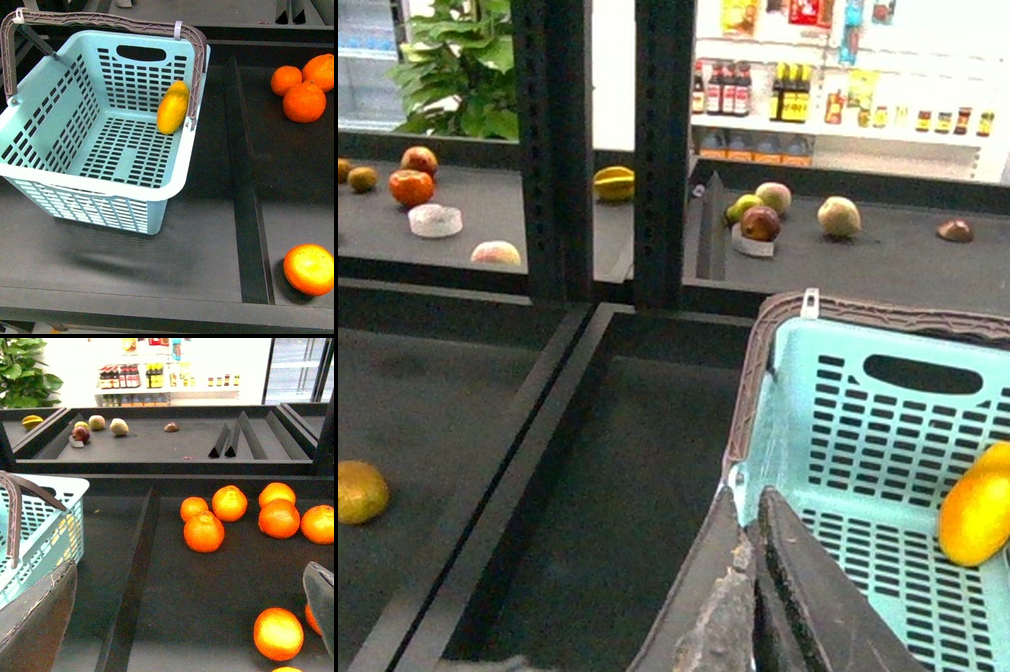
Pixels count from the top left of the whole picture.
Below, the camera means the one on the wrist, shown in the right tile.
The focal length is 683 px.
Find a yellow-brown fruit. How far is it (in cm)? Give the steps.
Location: (350, 490)
Edges: (350, 460), (350, 524)
Size in the image = 524 − 460 = 64 px
True size ≈ 6.1 cm
Depth = focal length × true size / size in the image = 683 × 6.1 / 64 = 65.1 cm
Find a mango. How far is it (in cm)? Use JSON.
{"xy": [987, 500], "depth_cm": 59.8}
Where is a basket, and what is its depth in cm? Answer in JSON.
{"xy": [826, 356], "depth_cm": 64.1}
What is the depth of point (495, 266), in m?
1.024
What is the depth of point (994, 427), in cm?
62.5
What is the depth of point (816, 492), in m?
0.697
